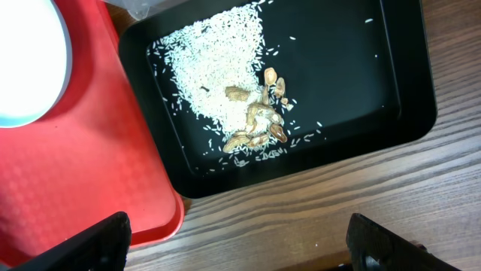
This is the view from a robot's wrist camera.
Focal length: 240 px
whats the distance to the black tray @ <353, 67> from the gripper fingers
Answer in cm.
Distance is 22 centimeters.
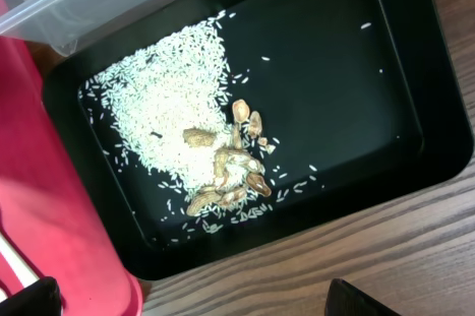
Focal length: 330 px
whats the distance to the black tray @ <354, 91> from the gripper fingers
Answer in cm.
Distance is 22 centimeters.
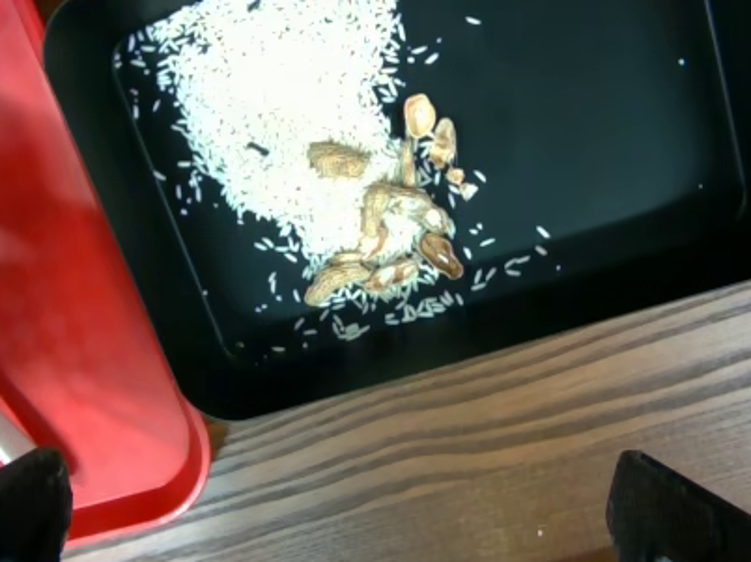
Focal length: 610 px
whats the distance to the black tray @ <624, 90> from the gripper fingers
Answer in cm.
Distance is 22 centimeters.
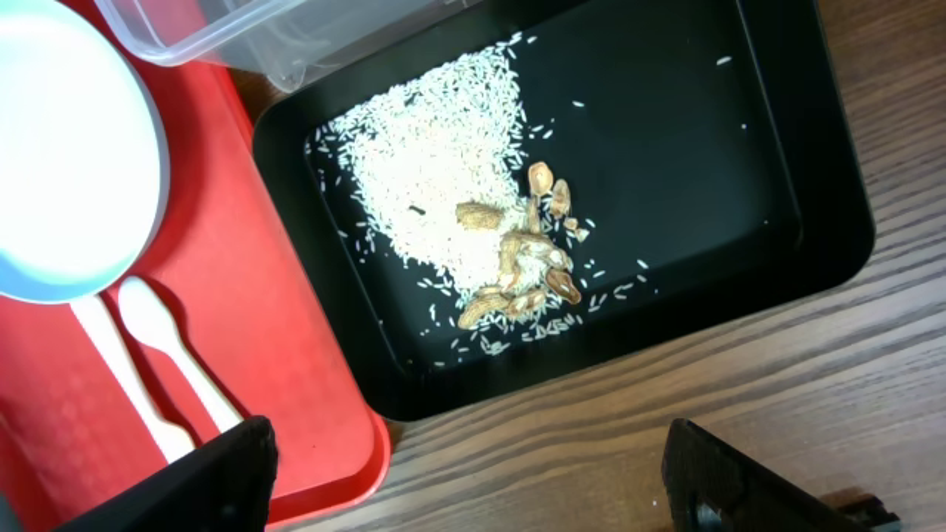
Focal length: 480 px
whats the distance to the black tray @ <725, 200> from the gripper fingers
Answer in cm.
Distance is 23 centimeters.
